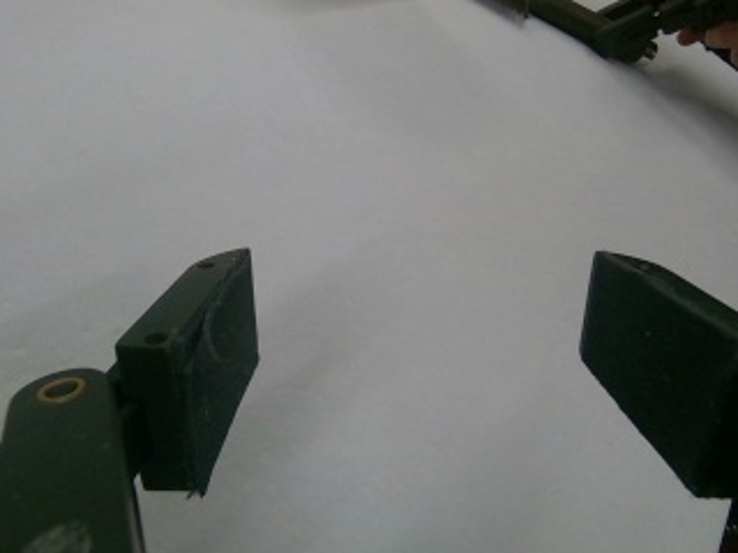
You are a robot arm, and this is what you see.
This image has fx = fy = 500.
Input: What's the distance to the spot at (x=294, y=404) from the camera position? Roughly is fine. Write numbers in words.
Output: fifteen centimetres
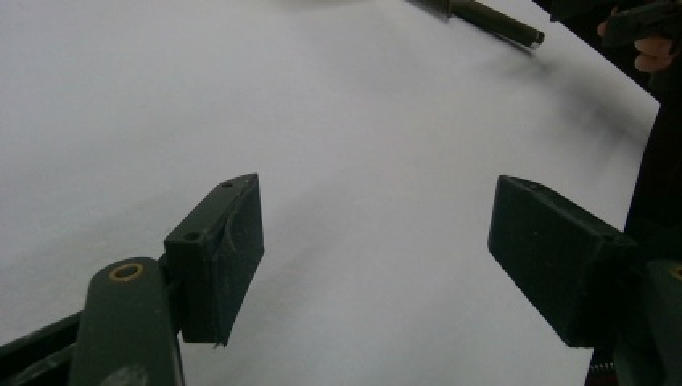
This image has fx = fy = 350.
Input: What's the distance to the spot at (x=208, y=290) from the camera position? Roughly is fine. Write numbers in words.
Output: seven centimetres
